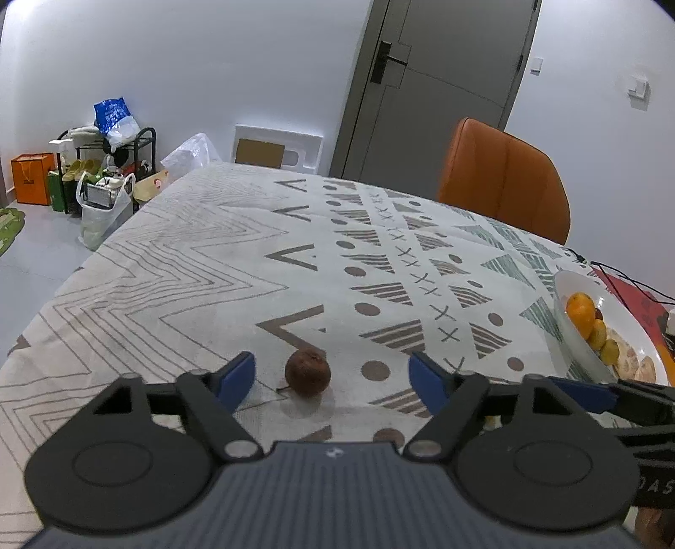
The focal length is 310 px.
1. Is it wrong to say that the small round brown fruit at pixel (308, 370) sits left of the small orange at pixel (580, 309) from the camera's point of view?
no
2. Which wording, closer to or farther from, turns 'the small orange at pixel (580, 309) is ___ the lens than the small round brown fruit at pixel (308, 370)' into a correct statement?
farther from
3. Placing cropped thumbnails of the small round brown fruit at pixel (308, 370) and the small orange at pixel (580, 309) side by side in their original left-to-right order, which would be at the left end, the small round brown fruit at pixel (308, 370) or the small orange at pixel (580, 309)?
the small round brown fruit
4. Suppose you skip the small orange at pixel (580, 309) except when it is nearer the camera than the small round brown fruit at pixel (308, 370). Do you skip the small orange at pixel (580, 309)?
yes
5. Would a gripper starting at the left edge of the image have more or less risk of hitting the rack at pixel (141, 142) than one at the right edge?
more
